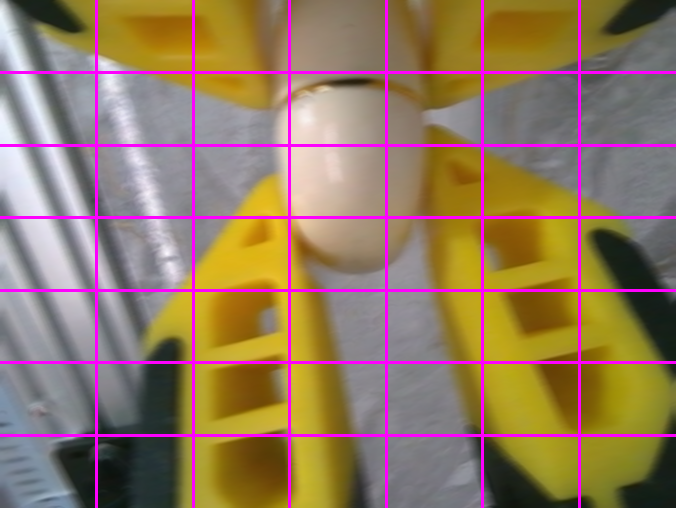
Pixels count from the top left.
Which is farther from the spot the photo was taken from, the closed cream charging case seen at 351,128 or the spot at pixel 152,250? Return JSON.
{"value": "spot at pixel 152,250"}
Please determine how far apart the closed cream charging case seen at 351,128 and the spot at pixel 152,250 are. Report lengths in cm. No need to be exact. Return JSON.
{"value_cm": 26}
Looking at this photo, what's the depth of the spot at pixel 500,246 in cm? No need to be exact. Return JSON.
{"value_cm": 8}
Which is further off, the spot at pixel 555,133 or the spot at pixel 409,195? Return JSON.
{"value": "spot at pixel 555,133"}
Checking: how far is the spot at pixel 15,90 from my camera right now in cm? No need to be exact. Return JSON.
{"value_cm": 26}
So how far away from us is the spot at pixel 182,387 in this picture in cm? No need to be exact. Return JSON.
{"value_cm": 7}
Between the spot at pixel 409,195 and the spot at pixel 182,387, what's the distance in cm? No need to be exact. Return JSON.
{"value_cm": 4}
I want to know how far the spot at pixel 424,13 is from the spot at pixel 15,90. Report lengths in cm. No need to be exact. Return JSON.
{"value_cm": 26}
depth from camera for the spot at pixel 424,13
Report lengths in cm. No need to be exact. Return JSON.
{"value_cm": 8}
